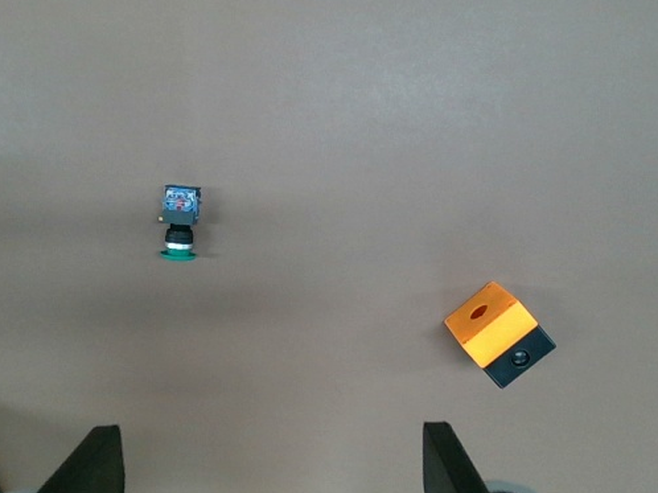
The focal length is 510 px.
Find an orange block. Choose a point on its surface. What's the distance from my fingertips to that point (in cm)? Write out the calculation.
Where the fingertips would meet: pixel (273, 432), depth ≈ 16.4 cm
Orange block: pixel (493, 320), depth ≈ 50.4 cm
Ahead = object depth - fingertip depth = 50.4 - 16.4 = 34.0 cm
Right of the fingertips ≈ 19.5 cm
Down from the fingertips ≈ 1.3 cm
Straight-line distance = sqrt(ahead^2 + right^2 + down^2) = sqrt(34.0^2 + 19.5^2 + 1.3^2) = 39.2 cm
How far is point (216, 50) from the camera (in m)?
0.522
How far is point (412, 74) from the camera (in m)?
0.525
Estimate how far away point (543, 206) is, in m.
0.553
